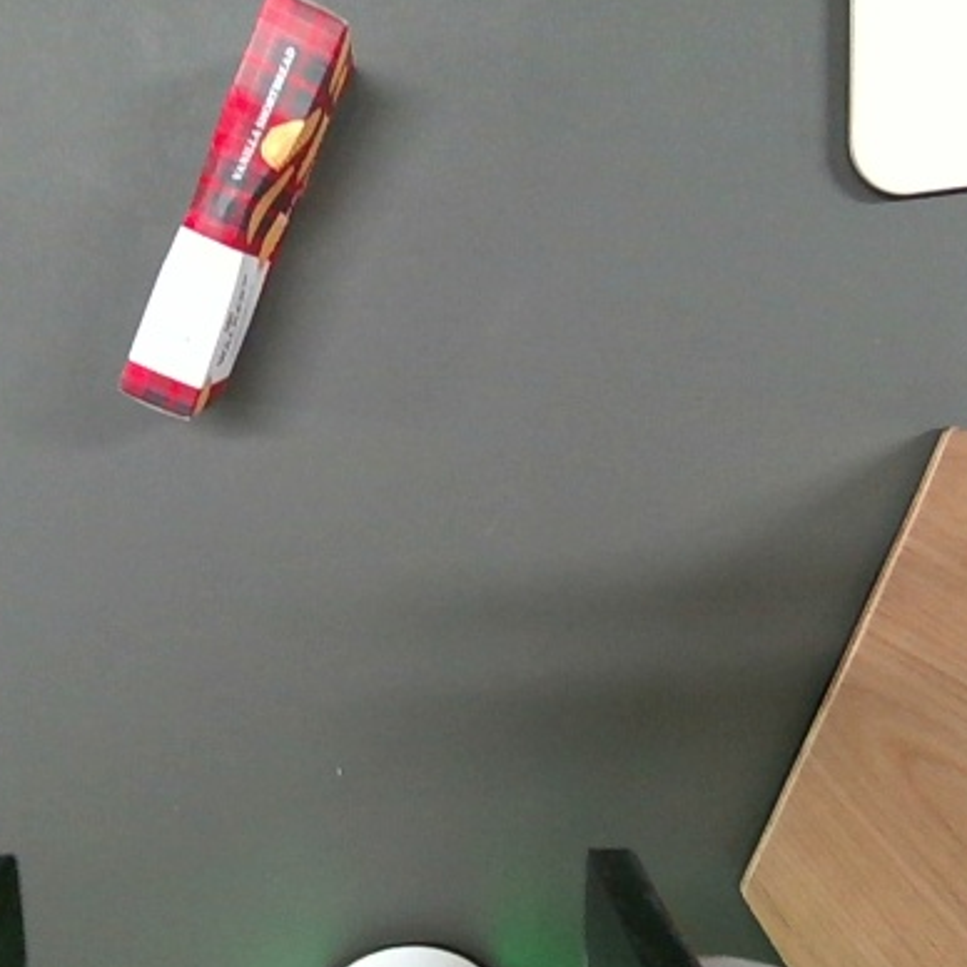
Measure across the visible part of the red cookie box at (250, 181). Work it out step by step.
Actual span ≈ 21.0 cm
Edges: (161, 409), (320, 5)
Span in the image = √((320 - 161)² + (409 - 5)²) = 434 px
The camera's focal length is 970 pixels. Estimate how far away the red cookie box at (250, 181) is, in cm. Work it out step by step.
Depth = focal length × actual span / span in the image = 970 × 21.0 / 434 = 46.9 cm
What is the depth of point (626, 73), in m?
0.552
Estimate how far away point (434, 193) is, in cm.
56.8
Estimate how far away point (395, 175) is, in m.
0.566
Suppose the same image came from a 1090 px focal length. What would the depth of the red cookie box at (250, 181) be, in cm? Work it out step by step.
Depth = focal length × actual span / span in the image = 1090 × 21.0 / 434 = 52.7 cm
